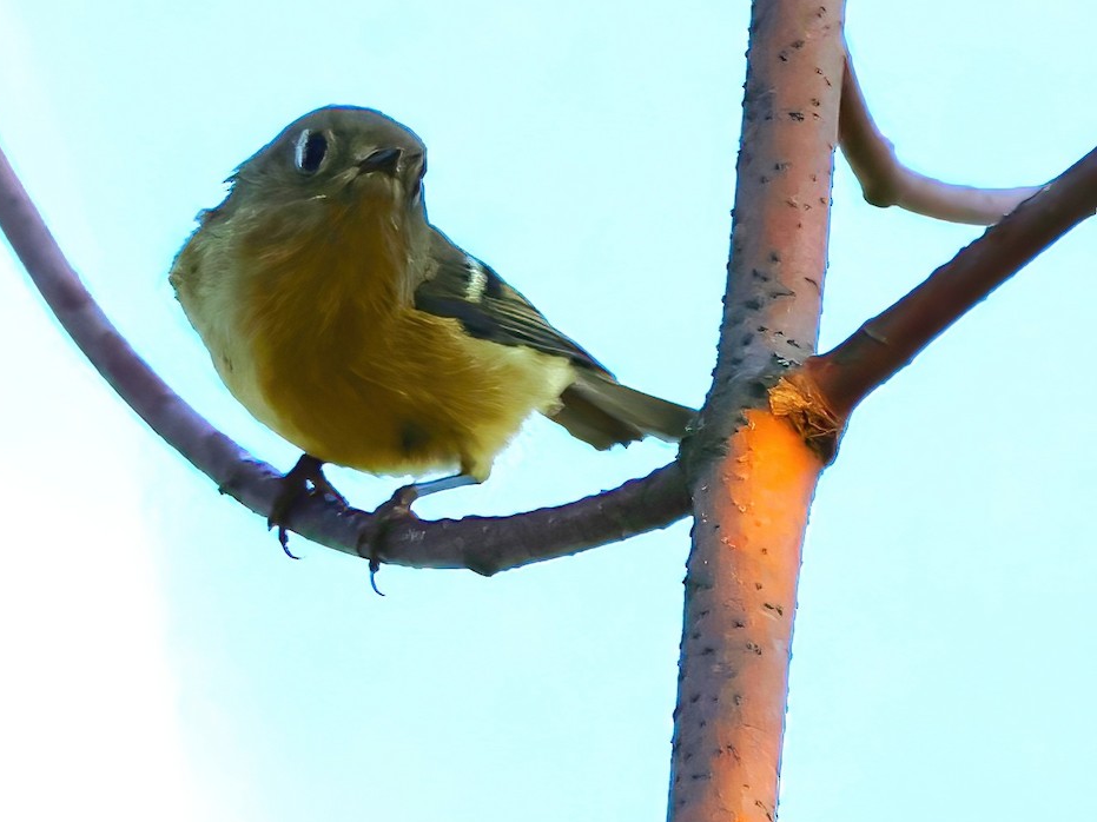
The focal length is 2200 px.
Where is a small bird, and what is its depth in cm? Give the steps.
Position in the image: (382, 318)
Edges: (216, 209), (679, 437)
Size in the image = √((679 − 216)² + (437 − 209)²) = 516 px
True size ≈ 7.8 cm
Depth = focal length × true size / size in the image = 2200 × 7.8 / 516 = 33.3 cm
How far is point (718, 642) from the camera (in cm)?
21.2
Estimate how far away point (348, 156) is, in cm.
33.5
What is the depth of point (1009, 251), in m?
0.210
